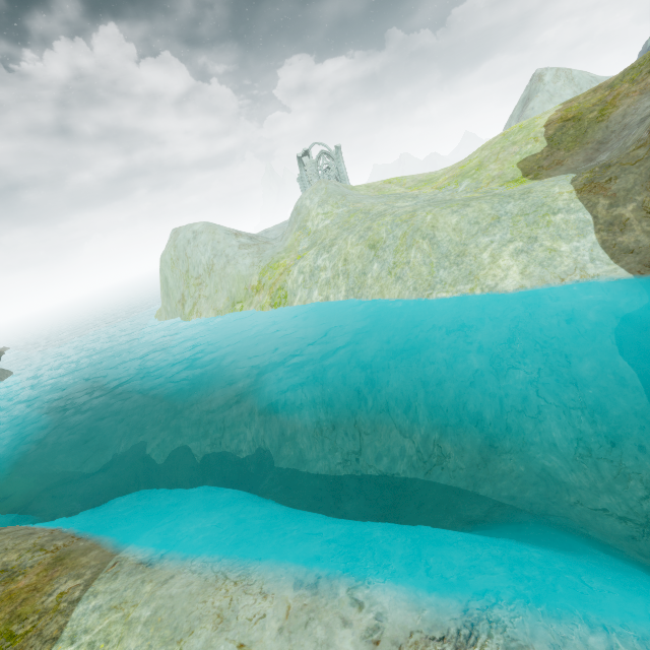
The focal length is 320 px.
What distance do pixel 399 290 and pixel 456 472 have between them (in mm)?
9298

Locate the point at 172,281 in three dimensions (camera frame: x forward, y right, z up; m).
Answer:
(34.38, -16.17, 4.57)

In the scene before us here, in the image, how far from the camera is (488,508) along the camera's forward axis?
10680 millimetres

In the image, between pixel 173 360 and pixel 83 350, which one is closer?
pixel 173 360

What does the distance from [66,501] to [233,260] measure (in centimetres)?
2180

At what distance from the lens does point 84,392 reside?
37906mm

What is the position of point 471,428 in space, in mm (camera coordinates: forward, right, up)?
(12742, 5754, -4042)

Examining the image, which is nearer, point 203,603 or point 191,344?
point 203,603

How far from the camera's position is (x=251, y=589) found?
5727mm

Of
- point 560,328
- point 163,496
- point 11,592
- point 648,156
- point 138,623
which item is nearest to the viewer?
point 138,623

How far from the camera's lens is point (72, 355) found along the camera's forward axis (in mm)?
47031

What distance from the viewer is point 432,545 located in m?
6.09

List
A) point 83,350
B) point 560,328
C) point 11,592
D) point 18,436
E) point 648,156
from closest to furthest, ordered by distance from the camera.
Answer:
1. point 11,592
2. point 560,328
3. point 648,156
4. point 18,436
5. point 83,350

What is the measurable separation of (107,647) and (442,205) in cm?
2134

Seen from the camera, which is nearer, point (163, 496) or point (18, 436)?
point (163, 496)

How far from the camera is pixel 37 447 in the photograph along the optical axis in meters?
26.7

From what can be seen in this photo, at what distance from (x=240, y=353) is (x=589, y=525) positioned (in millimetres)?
21216

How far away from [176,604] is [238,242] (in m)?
29.4

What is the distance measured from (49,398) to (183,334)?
784 inches

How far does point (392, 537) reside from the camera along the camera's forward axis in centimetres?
652

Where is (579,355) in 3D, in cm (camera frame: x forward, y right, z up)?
(1170, 916, -112)

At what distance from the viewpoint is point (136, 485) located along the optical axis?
2239 centimetres

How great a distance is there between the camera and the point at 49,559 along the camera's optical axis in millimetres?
7449
